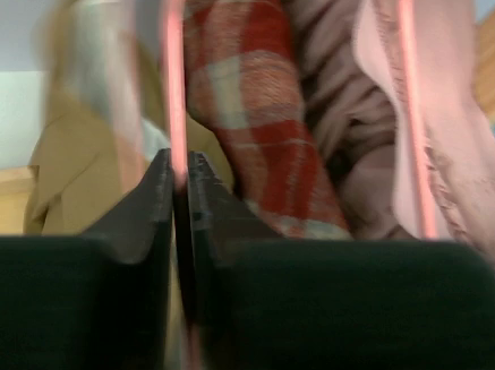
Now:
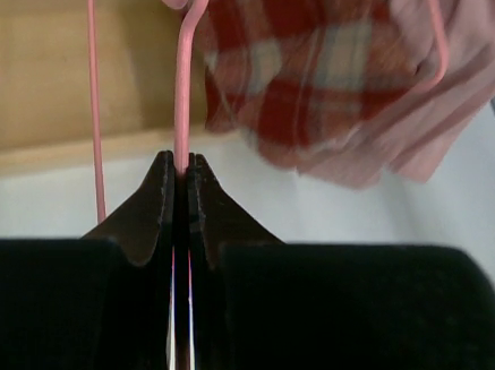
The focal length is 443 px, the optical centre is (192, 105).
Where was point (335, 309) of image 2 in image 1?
on the gripper
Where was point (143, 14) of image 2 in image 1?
hidden
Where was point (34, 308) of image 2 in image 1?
on the gripper
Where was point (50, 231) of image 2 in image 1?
out of view
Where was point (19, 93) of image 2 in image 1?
hidden
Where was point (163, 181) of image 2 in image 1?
on the gripper
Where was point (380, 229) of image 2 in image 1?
out of view
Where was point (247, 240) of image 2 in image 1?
on the gripper
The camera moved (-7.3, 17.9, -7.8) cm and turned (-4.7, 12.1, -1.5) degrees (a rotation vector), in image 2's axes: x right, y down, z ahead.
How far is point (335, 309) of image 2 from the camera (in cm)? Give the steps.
Match in image 1: it moves with the camera, so can't triangulate
Estimated depth ≈ 3.1 cm
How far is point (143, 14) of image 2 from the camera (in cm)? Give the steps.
Match in image 1: hidden, so can't triangulate
Estimated depth ≈ 64.4 cm
